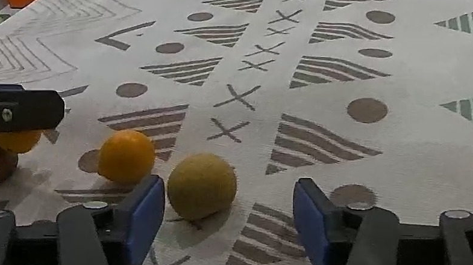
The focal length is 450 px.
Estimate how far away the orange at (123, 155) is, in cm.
20.5
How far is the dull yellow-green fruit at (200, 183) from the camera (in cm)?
17.4
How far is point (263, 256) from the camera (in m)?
0.16
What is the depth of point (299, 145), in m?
0.20
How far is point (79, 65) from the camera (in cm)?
28.8
